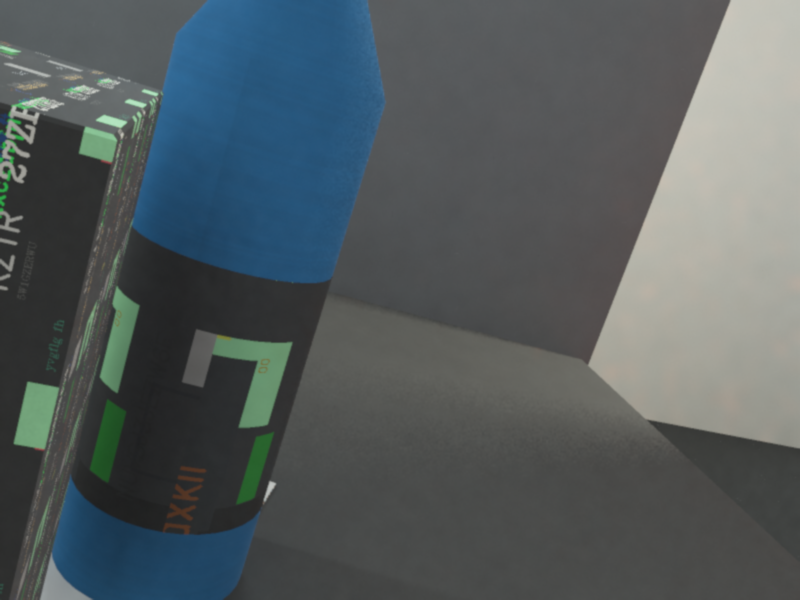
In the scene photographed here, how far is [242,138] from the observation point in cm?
29.2

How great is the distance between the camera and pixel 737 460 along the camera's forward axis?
3.45 m

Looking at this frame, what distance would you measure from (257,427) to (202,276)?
7.1 cm

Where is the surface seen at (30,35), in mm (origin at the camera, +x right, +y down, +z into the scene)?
(-400, -287, 864)

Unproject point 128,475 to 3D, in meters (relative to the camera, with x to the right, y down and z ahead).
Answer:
(-0.110, 0.071, 0.324)

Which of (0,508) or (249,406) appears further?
(249,406)

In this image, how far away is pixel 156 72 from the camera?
0.89 meters

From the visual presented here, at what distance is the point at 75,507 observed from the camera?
34.0cm

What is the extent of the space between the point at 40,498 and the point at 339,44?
197mm

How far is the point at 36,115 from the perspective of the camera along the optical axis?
13.0 cm

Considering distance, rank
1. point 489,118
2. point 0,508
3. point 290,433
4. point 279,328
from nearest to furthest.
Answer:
point 0,508, point 279,328, point 290,433, point 489,118

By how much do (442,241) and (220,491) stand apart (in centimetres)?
69.3

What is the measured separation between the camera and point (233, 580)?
0.37m

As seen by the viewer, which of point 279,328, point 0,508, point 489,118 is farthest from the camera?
point 489,118

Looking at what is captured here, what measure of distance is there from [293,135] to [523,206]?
0.73 m

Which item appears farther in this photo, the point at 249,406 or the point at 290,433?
the point at 290,433

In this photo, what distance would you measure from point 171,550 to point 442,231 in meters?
0.70

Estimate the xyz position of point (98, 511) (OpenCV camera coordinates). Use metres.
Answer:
(-0.125, 0.088, 0.331)

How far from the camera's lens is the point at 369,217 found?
0.97 meters

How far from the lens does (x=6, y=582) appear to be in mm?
152

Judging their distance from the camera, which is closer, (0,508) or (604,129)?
(0,508)

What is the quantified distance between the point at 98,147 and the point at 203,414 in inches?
7.87

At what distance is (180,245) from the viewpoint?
11.94 inches
